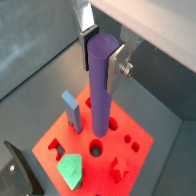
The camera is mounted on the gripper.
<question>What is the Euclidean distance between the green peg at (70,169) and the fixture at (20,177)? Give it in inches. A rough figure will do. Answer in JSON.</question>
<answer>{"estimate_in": 8}</answer>
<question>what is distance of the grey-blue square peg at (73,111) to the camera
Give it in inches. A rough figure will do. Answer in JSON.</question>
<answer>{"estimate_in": 10}</answer>
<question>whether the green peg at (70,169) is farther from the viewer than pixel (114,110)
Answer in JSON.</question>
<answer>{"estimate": false}</answer>
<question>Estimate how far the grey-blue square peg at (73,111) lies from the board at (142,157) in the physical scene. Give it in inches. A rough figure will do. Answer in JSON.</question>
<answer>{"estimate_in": 8}</answer>
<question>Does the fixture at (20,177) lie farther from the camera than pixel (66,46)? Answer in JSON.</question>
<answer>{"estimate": false}</answer>
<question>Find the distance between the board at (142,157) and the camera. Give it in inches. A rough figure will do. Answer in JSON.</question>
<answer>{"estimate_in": 12}</answer>
